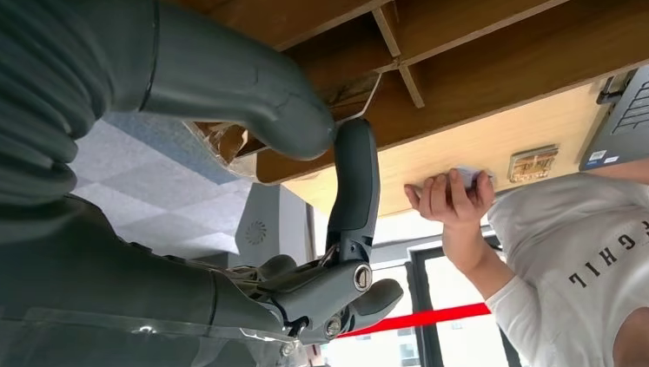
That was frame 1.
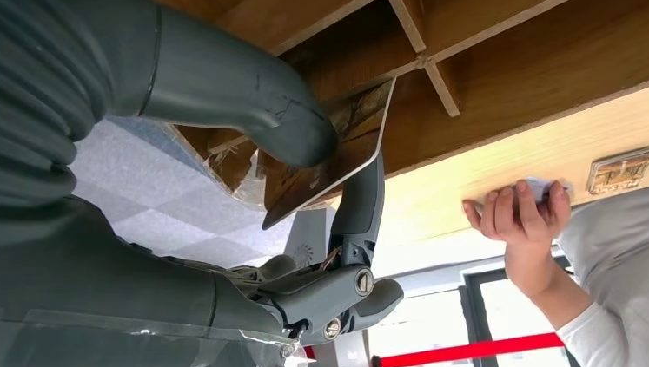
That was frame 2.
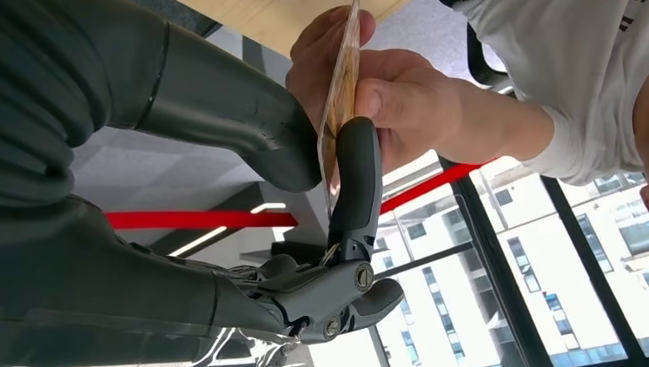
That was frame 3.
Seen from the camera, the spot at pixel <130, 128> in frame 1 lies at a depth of 161.7 cm.
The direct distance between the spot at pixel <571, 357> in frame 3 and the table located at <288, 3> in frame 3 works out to 350.9 cm.
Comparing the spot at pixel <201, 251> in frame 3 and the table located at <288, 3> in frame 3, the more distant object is the spot at pixel <201, 251> in frame 3.
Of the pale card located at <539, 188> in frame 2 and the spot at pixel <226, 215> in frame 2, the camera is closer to the pale card located at <539, 188> in frame 2.
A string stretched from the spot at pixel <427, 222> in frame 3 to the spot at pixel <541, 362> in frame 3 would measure 149.6 cm.
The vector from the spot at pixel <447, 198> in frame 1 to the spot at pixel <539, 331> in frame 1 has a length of 45.1 cm.
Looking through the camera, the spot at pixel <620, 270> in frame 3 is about 278.0 cm away.
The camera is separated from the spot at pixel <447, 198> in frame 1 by 54.9 cm.
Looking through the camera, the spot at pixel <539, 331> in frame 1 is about 76.2 cm away.
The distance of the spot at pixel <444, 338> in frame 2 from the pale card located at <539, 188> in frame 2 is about 340.7 cm.
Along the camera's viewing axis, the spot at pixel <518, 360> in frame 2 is 299.3 cm out.
